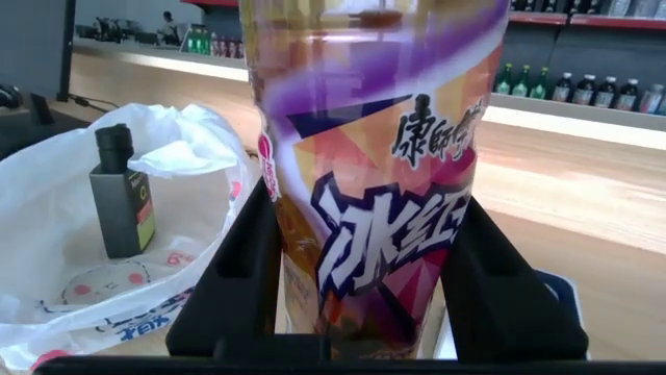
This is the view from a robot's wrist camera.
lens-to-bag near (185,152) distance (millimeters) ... 335
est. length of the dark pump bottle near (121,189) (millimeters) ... 137
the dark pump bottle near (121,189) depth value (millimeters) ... 334
